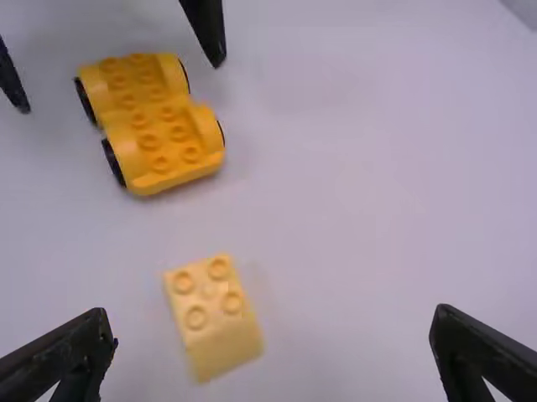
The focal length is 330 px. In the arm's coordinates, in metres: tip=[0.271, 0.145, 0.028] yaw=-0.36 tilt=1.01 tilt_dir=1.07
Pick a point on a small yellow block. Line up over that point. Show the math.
Small yellow block: pixel (215, 317)
Going straight down, the gripper lands at: (246, 350)
Gap right in the image ≈ -0.015 m
Gap up in the image ≈ 0.011 m
Image right, in the arm's axes = (cos(yaw), sin(yaw)) = (cos(-0.36), sin(-0.36)) = (0.936, -0.352)
Image up, in the arm's axes = (-sin(yaw), cos(yaw)) = (0.352, 0.936)
Move = gap right × image right + gap up × image up = -0.015 × (0.936, -0.352) + 0.011 × (0.352, 0.936) = (-0.010, 0.016) m
Target = tip + move = (0.271, 0.145) + (-0.010, 0.016) = (0.261, 0.161) m
Length of the move = √((-0.010)² + 0.016²) = 0.019 m
Already lined up (within 0.02 m)? 0.019 < 0.02, so yes
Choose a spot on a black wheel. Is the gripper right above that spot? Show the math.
Black wheel: pixel (109, 152)
Going straight down, the gripper lands at: (246, 350)
Gap right in the image ≈ -0.074 m
Gap up in the image ≈ 0.089 m
Image right, in the arm's axes = (cos(yaw), sin(yaw)) = (cos(-0.36), sin(-0.36)) = (0.936, -0.352)
Image up, in the arm's axes = (-sin(yaw), cos(yaw)) = (0.352, 0.936)
Move = gap right × image right + gap up × image up = -0.074 × (0.936, -0.352) + 0.089 × (0.352, 0.936) = (-0.038, 0.109) m
Target = tip + move = (0.271, 0.145) + (-0.038, 0.109) = (0.233, 0.254) m
Length of the move = √((-0.038)² + 0.109²) = 0.115 m
Lined up (within 0.02 m)? 0.115 ≥ 0.02, so no
